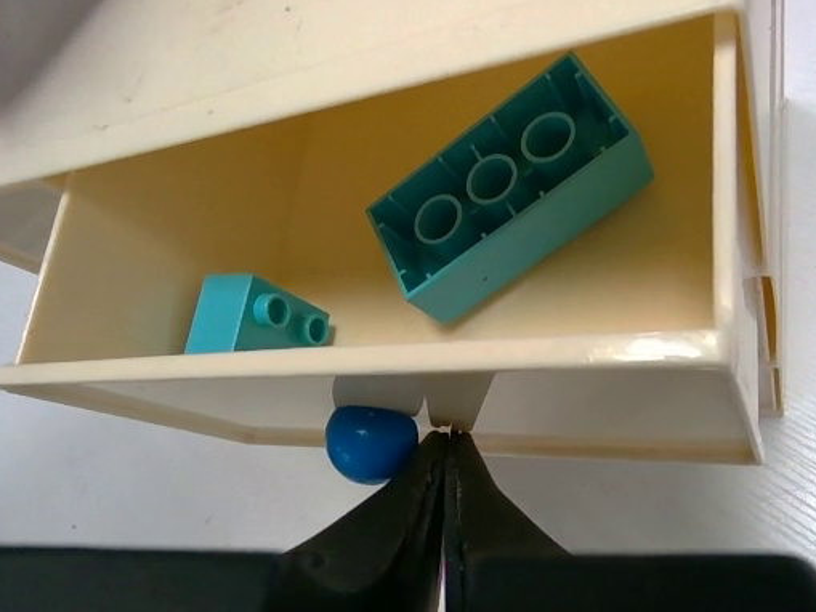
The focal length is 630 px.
Of the drawer at pixel (622, 313) and the blue knob at pixel (369, 441), the object with the smaller distance to the gripper's fingertips is the blue knob.
Relative to the blue knob at pixel (369, 441), the small teal brick at pixel (244, 313) is on the left in the image.
Considering only the image's vertical axis, the way the small teal brick at pixel (244, 313) lies from the blue knob at pixel (369, 441) is up.
